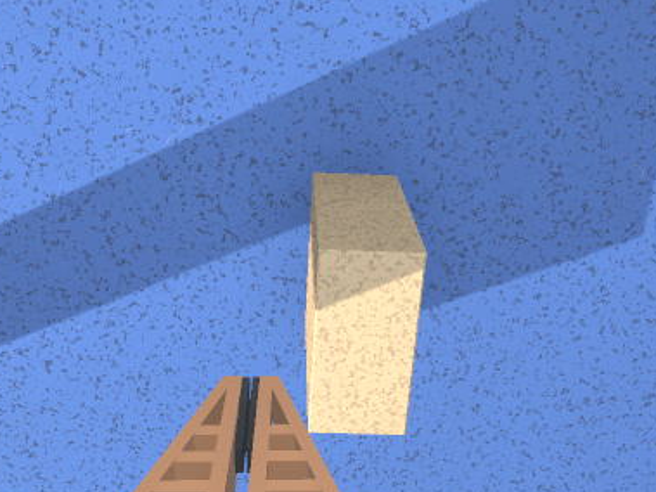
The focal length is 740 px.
**Question:** Give me the depth of the box at (360,304). Measure in cm. Use a full sentence.
**Answer:** The z-distance from the camera to the box at (360,304) is 24.8 cm.

**Question:** I want to know how far pixel (596,137) is from the camera. Measure in cm. Use a full sentence.
**Answer:** The camera's distance to pixel (596,137) comes out to 31.1 cm.

**Question:** which one is more distant pixel (149,23) or pixel (521,283)
Use a full sentence.
**Answer:** Of pixel (149,23) and pixel (521,283), the one with the larger depth is pixel (521,283).

**Question:** When you look at this photo, can you tell me which of the two, pixel (355,234) or pixel (398,135), is positioned farther away from the camera that took it? Use a full sentence.
**Answer:** As for pixel (355,234) and pixel (398,135), the farther away is pixel (398,135).

**Question:** camera to pixel (360,196) distance pls
Measure in cm. Use a full sentence.
**Answer:** The camera sees pixel (360,196) at a depth of 28.7 cm.

**Question:** What's the range from the camera to pixel (468,175)? Measure in cm. Use a full sentence.
**Answer:** Seen from the camera, pixel (468,175) lies at a depth of 31.6 cm.

**Question:** Distance from the box at (360,304) to pixel (149,23)? Measure in cm. Use a full sentence.
**Answer:** Between pixel (149,23) and the box at (360,304), the distance is 13.7 cm.

